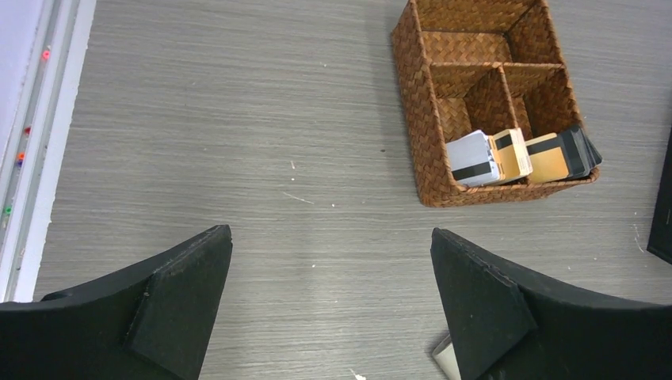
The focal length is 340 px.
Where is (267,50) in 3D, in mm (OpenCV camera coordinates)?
(-88, -181, 438)

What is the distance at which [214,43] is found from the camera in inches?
16.80

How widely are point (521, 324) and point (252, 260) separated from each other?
1.064 feet

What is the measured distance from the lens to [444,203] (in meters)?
0.403

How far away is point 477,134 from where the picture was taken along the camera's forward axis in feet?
1.281

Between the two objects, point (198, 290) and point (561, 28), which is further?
point (561, 28)

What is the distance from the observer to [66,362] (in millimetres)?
60

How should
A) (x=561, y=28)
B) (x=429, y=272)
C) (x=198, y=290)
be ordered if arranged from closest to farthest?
(x=198, y=290) → (x=429, y=272) → (x=561, y=28)

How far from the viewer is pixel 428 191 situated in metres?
0.401

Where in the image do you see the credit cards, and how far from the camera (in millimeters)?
[516,155], 367 millimeters

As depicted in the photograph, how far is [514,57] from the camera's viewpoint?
0.501m

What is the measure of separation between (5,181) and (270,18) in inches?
13.64

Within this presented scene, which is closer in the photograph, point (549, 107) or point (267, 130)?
point (267, 130)

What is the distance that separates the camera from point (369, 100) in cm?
44.7

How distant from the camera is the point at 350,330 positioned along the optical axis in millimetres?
370

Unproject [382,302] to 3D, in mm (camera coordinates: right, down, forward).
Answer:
(52, 125, 384)

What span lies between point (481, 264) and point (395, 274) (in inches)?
12.07

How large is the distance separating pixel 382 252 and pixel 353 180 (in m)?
0.092
